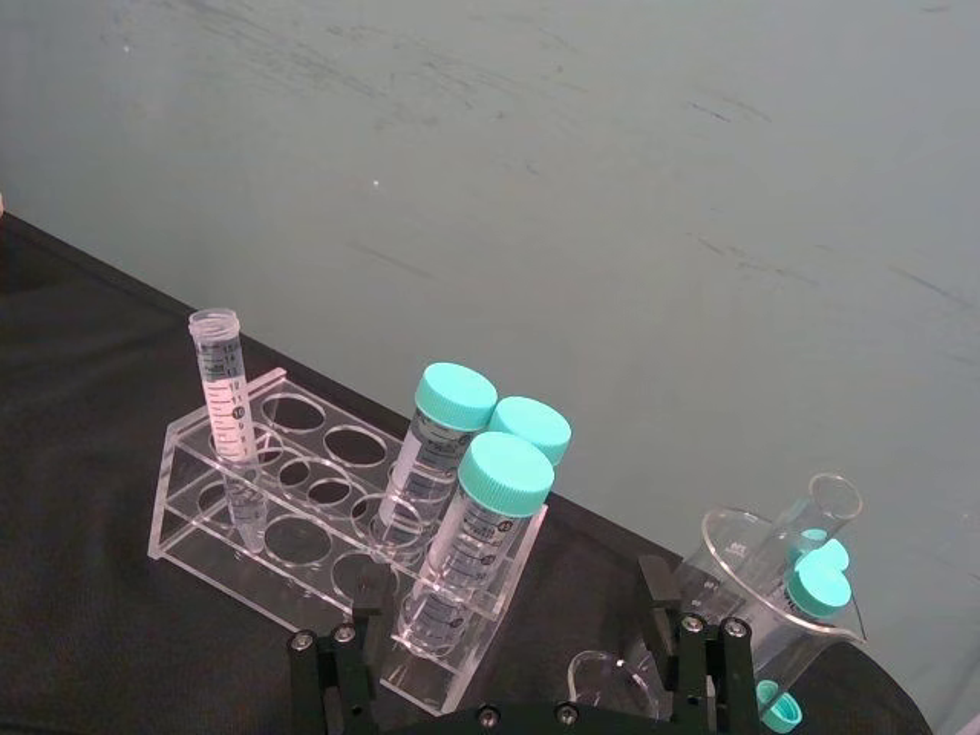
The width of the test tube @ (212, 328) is 1.6 cm.
